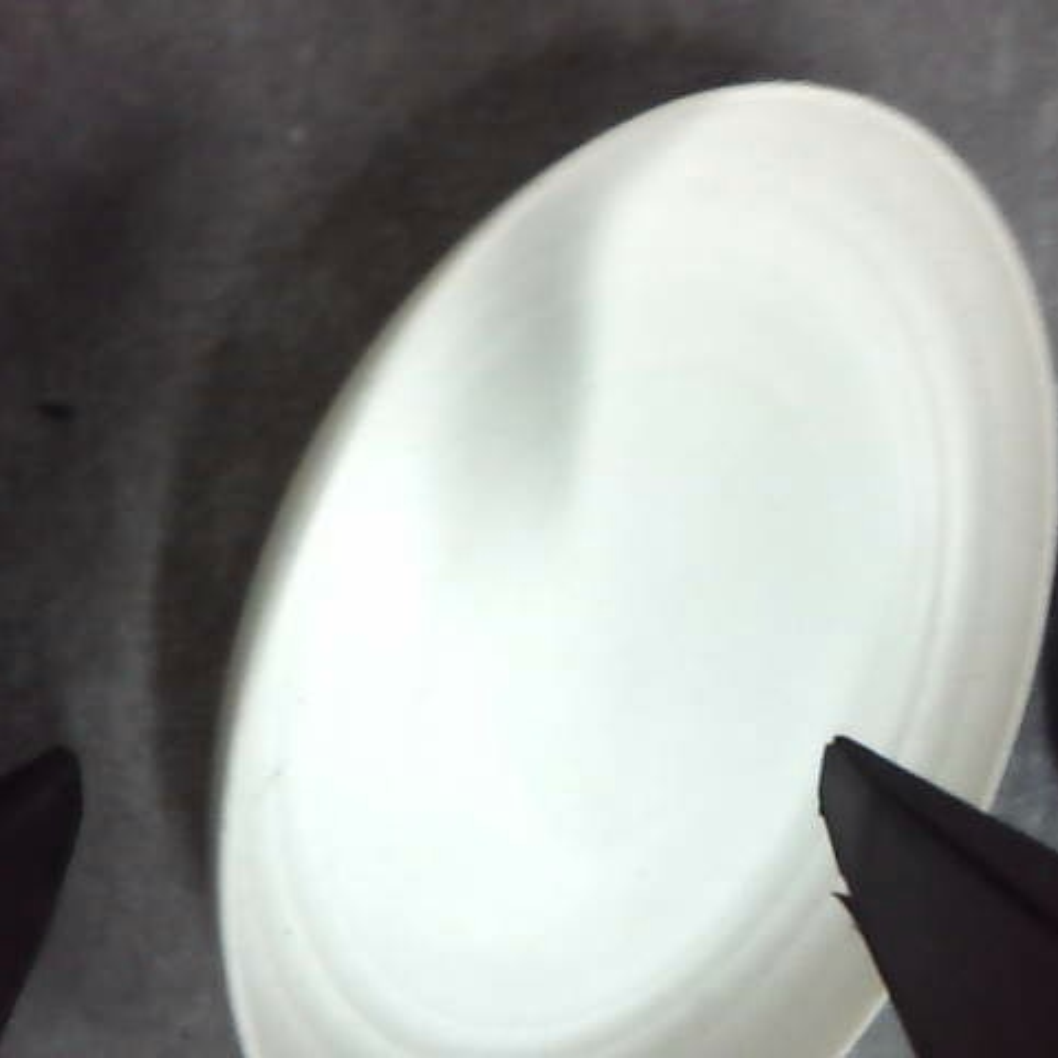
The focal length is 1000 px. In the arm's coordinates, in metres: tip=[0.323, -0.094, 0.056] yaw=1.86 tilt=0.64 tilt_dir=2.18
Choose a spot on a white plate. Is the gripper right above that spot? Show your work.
White plate: pixel (675, 497)
Where the gripper would land: (333, 697)
Gap right in the picture ≈ 0.076 m
Gap up in the picture ≈ 0.024 m
Picture right, in the arm's axes = (cos(yaw), sin(yaw)) = (cos(1.86), sin(1.86)) = (-0.285, 0.958)
Picture up, in the arm's axes = (-sin(yaw), cos(yaw)) = (-0.958, -0.285)
Move = gap right × picture right + gap up × picture up = 0.076 × (-0.285, 0.958) + 0.024 × (-0.958, -0.285) = (-0.045, 0.066) m
Goal = tip + move = (0.323, -0.094) + (-0.045, 0.066) = (0.278, -0.028) m
Distance to move = √((-0.045)² + 0.066²) = 0.080 m
Lined up (within 0.02 m)? 0.080 ≥ 0.02, so no
